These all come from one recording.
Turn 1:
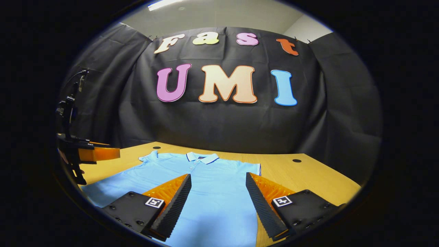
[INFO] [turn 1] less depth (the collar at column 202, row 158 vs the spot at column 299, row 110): the collar at column 202, row 158
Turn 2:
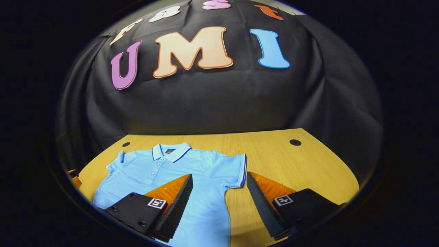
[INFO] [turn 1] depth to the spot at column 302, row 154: 0.569 m
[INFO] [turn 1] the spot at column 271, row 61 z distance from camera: 0.611 m
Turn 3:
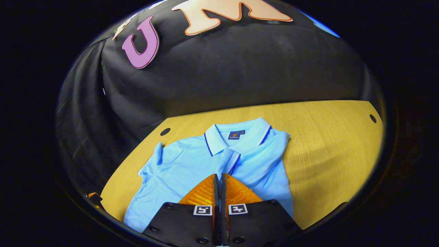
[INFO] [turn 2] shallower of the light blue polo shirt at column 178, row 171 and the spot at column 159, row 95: the light blue polo shirt at column 178, row 171
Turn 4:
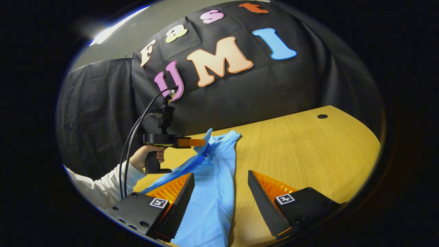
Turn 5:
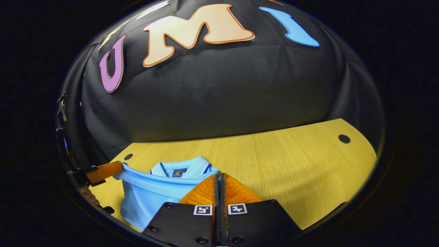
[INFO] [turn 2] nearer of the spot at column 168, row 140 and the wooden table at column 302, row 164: the wooden table at column 302, row 164
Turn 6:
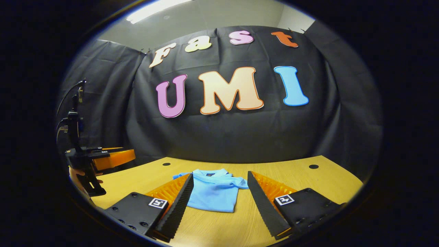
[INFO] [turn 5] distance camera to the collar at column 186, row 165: 0.273 m
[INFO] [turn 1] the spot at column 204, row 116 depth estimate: 0.658 m
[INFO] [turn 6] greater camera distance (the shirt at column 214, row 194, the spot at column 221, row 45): the spot at column 221, row 45
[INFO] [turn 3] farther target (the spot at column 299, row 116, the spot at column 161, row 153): the spot at column 161, row 153
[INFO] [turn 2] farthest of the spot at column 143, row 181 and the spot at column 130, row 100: the spot at column 130, row 100
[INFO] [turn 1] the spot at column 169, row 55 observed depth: 0.642 m
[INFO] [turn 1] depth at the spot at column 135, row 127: 0.685 m
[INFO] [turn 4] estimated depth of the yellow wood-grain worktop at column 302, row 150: 0.239 m
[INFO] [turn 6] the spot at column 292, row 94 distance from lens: 0.499 m
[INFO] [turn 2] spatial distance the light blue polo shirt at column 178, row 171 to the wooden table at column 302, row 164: 0.388 m
